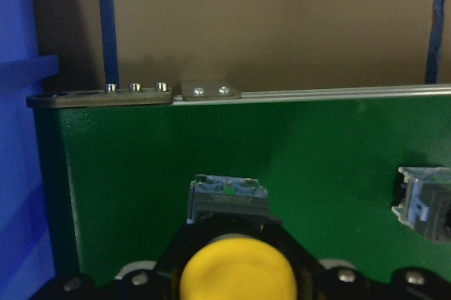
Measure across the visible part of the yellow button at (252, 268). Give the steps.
Real span: about 3.5 cm
Opposite edges: (184, 268), (291, 268)
Apparent span = 291 - 184 = 107 px
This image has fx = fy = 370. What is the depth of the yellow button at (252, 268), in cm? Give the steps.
Distance from the camera = focal length * real span / apparent span = 370 * 3.5 / 107 = 12.1 cm
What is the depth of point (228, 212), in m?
0.152
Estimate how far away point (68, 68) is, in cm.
27.7
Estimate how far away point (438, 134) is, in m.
0.235
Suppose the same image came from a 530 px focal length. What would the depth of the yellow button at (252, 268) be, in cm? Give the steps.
Distance from the camera = focal length * real span / apparent span = 530 * 3.5 / 107 = 17.3 cm
